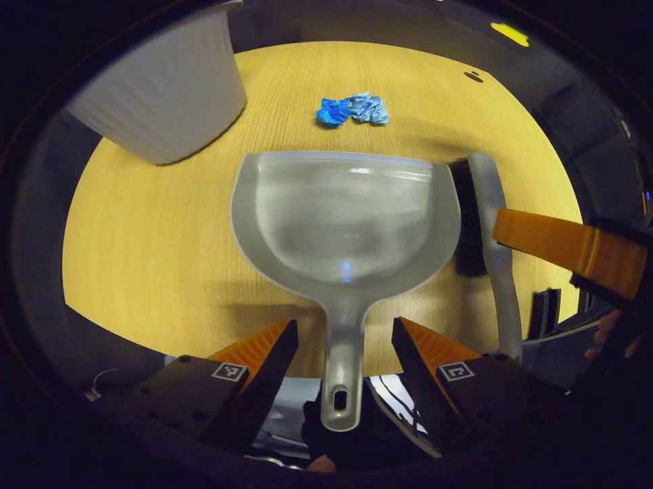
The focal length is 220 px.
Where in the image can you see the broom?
(488, 224)

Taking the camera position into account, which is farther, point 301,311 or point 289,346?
point 301,311

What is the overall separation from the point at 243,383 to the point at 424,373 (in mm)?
79

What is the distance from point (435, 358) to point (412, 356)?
0.017 m

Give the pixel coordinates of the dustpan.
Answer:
(341,216)

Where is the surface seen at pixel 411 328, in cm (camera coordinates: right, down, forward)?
(5.0, 5.7, 11.4)

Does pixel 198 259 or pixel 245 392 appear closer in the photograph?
pixel 245 392

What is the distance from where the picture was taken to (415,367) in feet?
0.287

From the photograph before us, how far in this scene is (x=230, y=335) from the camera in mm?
182

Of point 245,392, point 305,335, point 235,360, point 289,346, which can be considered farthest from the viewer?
point 305,335

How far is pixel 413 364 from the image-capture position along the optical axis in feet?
0.299

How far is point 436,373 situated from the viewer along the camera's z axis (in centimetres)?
6.7

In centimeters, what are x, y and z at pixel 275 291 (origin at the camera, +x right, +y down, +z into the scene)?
(-4.6, 4.7, 18.7)

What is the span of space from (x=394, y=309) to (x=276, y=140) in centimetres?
22.7

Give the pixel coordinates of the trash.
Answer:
(351, 110)

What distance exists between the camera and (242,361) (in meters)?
0.083

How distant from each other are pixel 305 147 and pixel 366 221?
113mm

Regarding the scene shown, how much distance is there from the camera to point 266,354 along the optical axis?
0.300ft

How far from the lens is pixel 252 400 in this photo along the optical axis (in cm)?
6.2

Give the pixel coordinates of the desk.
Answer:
(143, 224)

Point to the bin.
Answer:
(164, 94)

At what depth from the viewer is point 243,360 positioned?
0.275ft
